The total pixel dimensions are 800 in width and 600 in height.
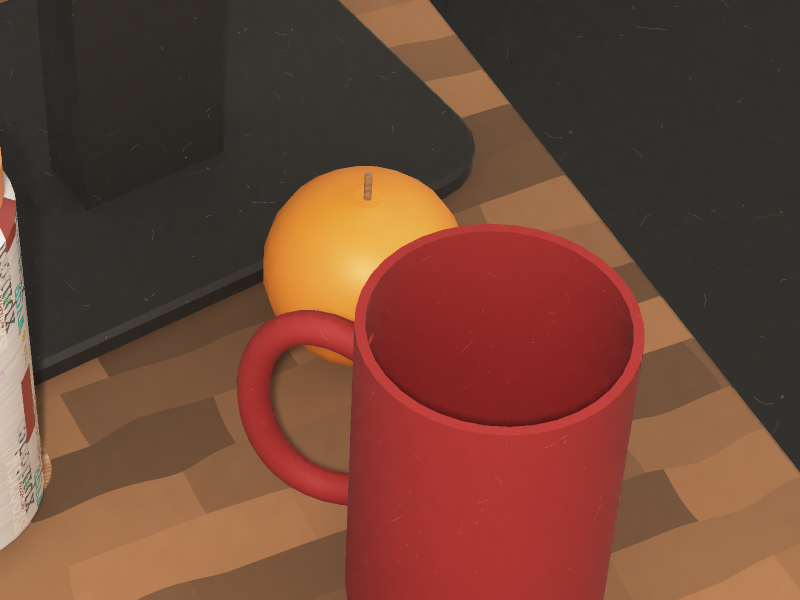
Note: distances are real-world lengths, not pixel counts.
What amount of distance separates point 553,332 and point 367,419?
7.5 cm

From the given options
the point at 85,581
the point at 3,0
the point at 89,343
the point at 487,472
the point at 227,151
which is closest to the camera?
the point at 487,472

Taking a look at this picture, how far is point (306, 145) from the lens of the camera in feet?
2.86

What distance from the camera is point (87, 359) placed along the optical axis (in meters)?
0.81

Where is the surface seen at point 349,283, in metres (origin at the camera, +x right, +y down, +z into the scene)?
(-0.016, -0.005, 0.773)

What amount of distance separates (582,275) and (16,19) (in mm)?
305

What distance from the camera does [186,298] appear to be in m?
0.82

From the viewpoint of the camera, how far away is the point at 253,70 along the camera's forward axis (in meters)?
0.90

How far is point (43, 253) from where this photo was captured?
2.726 ft

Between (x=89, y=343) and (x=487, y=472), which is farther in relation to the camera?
(x=89, y=343)

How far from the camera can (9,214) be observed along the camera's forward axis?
0.68 meters

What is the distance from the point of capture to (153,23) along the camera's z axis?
0.81m

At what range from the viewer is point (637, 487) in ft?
2.57

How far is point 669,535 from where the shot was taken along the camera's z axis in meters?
0.77

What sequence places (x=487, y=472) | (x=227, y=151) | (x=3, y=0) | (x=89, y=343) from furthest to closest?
(x=3, y=0), (x=227, y=151), (x=89, y=343), (x=487, y=472)

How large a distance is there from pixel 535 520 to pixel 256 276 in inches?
7.56

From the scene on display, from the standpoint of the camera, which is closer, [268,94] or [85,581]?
[85,581]

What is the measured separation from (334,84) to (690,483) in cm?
21.0

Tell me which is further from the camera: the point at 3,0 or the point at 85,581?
the point at 3,0

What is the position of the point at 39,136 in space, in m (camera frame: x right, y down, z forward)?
(-0.127, -0.058, 0.871)

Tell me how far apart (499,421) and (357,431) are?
0.266 feet

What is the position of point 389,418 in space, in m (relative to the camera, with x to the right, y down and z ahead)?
(-0.003, 0.032, 0.662)

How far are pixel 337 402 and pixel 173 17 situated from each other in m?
0.14
